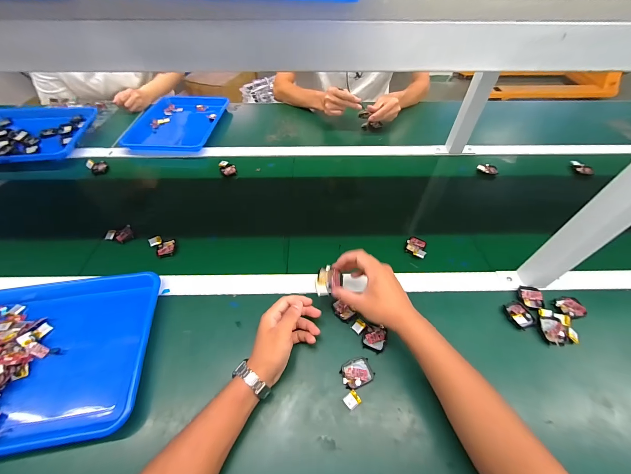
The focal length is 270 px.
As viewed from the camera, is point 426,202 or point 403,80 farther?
point 403,80

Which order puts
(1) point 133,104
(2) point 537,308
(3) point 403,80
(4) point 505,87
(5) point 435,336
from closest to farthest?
(5) point 435,336 < (2) point 537,308 < (1) point 133,104 < (3) point 403,80 < (4) point 505,87

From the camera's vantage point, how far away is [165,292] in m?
0.50

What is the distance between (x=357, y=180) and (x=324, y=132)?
402 mm

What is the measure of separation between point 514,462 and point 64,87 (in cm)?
148.2

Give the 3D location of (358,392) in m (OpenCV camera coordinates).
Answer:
(0.065, 0.231, 0.406)

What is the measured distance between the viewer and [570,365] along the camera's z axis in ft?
1.40

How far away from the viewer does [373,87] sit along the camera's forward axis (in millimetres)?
1014

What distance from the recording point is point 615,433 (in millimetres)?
373

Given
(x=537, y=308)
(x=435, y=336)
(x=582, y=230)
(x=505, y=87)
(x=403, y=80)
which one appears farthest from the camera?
(x=505, y=87)

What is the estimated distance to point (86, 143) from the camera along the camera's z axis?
2.649 ft

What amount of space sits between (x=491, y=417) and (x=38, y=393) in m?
0.62

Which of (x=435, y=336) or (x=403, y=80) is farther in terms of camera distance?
(x=403, y=80)

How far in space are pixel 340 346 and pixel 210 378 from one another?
21.1 cm

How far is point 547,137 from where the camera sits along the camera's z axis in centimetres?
103.9

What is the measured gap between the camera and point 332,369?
429 millimetres

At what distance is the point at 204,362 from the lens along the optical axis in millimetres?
435

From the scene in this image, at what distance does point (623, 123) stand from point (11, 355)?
151.1 centimetres

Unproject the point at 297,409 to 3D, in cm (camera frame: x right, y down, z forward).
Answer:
(-2.7, 24.8, 39.3)

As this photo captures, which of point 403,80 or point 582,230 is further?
point 403,80

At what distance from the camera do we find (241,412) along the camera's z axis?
0.35 metres

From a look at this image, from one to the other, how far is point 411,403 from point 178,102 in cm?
107.4

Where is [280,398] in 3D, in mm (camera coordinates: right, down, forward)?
(-52, 236, 400)
